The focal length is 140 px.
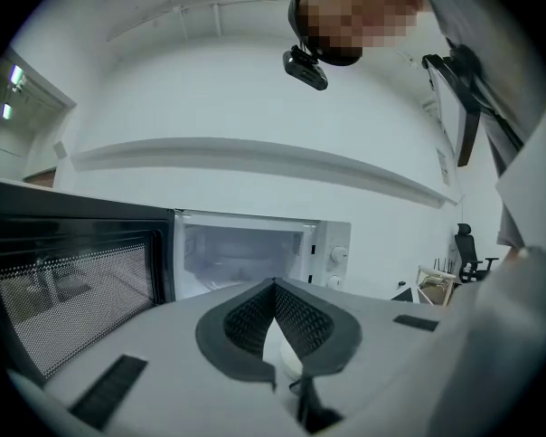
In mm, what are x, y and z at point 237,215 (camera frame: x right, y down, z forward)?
(-73, -5, 272)

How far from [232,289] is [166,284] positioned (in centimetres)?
22.3

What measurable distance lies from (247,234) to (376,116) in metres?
1.444

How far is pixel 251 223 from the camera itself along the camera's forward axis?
280 millimetres

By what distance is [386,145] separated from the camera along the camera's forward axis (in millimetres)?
867

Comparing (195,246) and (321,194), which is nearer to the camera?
(195,246)

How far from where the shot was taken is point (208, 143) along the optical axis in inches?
29.33

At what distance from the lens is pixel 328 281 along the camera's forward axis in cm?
29.3

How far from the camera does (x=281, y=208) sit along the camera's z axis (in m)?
0.889

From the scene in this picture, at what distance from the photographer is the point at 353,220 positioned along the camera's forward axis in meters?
0.957

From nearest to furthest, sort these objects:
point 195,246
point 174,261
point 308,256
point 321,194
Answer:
point 174,261, point 308,256, point 195,246, point 321,194

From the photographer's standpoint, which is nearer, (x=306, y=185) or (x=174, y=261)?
(x=174, y=261)

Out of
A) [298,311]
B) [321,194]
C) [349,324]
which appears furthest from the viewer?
[321,194]

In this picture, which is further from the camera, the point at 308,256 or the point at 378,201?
the point at 378,201

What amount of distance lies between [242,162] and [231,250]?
1.958ft

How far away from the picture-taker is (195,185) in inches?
31.88

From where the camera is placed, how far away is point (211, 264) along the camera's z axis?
450mm

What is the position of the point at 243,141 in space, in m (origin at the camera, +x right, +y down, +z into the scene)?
(-0.174, -0.458, 0.735)

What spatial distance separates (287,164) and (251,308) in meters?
0.928

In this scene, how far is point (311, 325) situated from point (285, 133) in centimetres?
89.7

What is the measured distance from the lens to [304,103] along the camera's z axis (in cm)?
76.6

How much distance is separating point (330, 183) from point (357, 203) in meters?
0.279

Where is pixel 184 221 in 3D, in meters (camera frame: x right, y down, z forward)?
(-0.178, 0.006, 0.247)
